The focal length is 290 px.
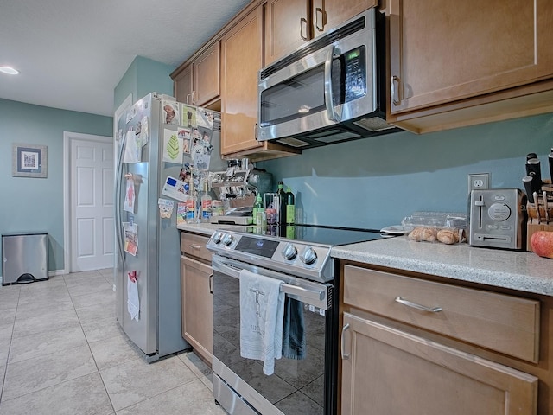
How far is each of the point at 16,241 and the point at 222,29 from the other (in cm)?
390

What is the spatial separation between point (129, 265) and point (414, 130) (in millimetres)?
2110

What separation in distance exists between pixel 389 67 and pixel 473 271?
0.90m

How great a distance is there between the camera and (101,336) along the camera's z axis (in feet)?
7.61

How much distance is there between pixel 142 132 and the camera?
197cm

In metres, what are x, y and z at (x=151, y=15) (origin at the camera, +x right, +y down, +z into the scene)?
(-0.92, -1.41, 2.12)

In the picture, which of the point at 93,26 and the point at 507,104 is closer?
the point at 507,104

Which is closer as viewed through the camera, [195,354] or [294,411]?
[294,411]

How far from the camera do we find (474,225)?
104 cm

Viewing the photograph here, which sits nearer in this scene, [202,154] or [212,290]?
[212,290]

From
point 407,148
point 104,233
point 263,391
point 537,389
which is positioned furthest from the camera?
point 104,233

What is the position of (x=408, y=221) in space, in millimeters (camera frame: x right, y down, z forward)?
(631, 68, 1385)

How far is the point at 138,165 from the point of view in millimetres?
2029

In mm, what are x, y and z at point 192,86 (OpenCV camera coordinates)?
(-748, -1077, 2566)

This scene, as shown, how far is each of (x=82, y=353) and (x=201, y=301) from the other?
104cm

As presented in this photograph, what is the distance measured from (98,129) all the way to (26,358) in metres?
3.66

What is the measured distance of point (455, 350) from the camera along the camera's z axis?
2.47 feet

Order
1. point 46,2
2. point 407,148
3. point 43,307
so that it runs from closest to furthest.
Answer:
point 407,148 → point 46,2 → point 43,307

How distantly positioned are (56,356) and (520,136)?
117 inches

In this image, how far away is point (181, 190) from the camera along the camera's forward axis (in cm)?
201

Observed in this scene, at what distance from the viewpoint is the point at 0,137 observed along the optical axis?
388cm

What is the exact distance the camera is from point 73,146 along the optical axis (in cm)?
441

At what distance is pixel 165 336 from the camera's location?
1.97 m
